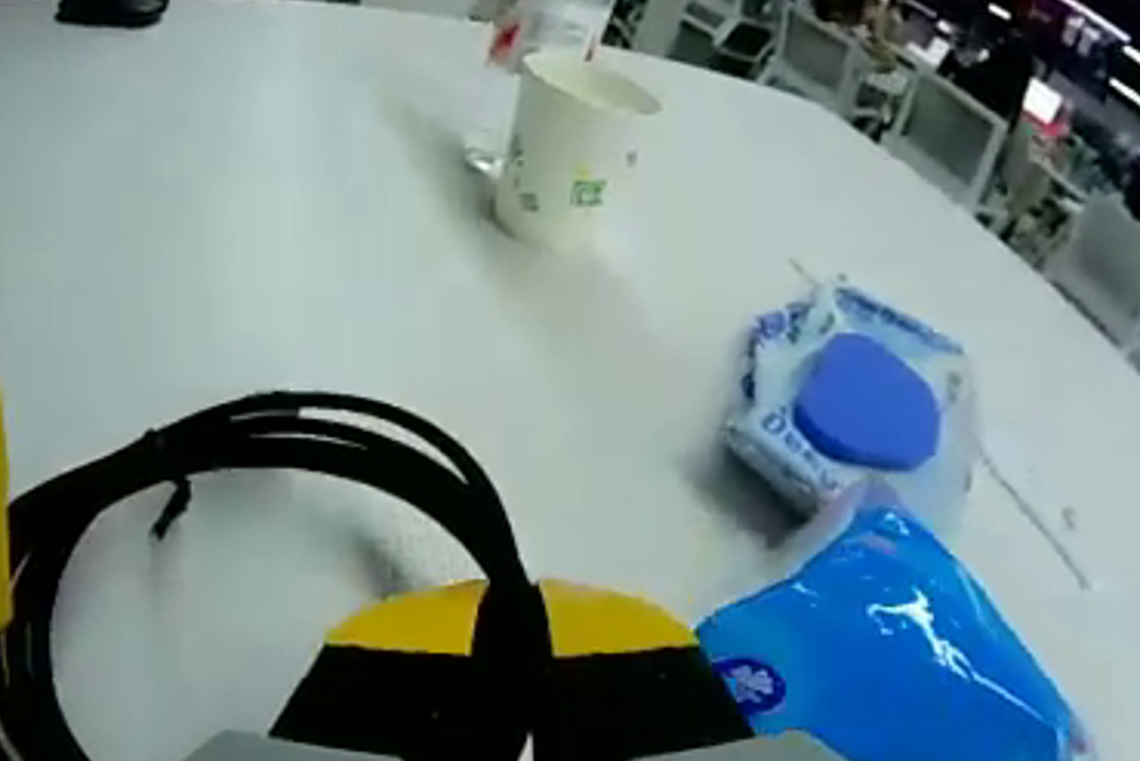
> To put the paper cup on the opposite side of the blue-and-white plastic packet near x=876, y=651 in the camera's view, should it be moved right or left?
right
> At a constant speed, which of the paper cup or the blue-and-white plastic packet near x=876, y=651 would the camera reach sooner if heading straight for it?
the blue-and-white plastic packet
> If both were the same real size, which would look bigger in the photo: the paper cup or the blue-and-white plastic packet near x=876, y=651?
the blue-and-white plastic packet
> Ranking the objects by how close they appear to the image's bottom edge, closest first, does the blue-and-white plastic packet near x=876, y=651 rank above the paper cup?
yes
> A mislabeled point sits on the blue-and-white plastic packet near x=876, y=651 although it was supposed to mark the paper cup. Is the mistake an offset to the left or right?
right
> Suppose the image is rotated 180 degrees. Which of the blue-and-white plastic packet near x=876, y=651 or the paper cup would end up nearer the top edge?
the blue-and-white plastic packet
